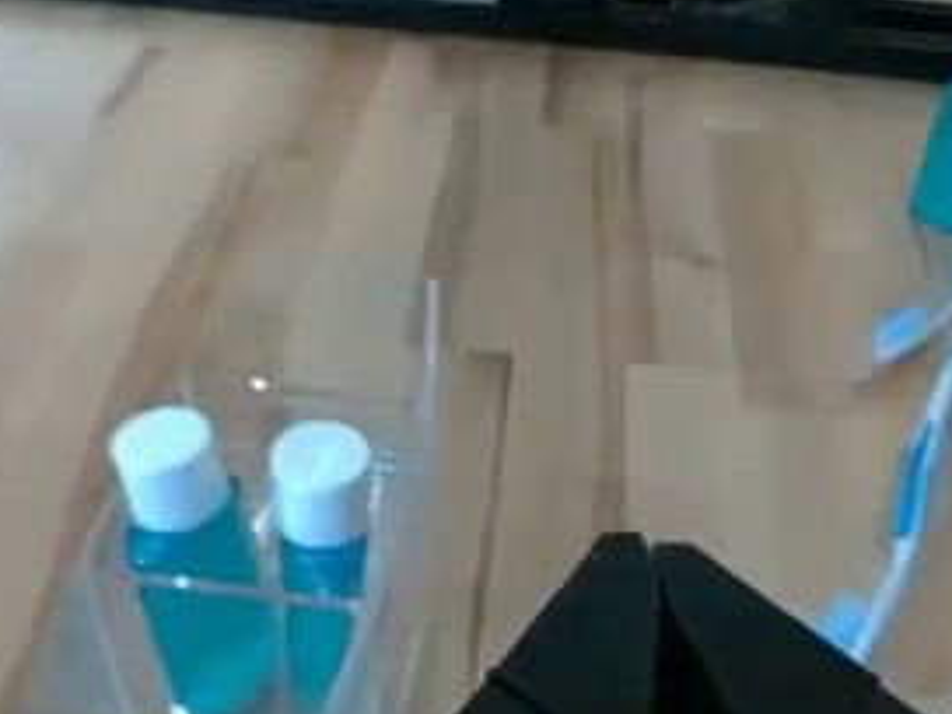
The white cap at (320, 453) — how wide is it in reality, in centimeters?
2.1 cm
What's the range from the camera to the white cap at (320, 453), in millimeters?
260 mm
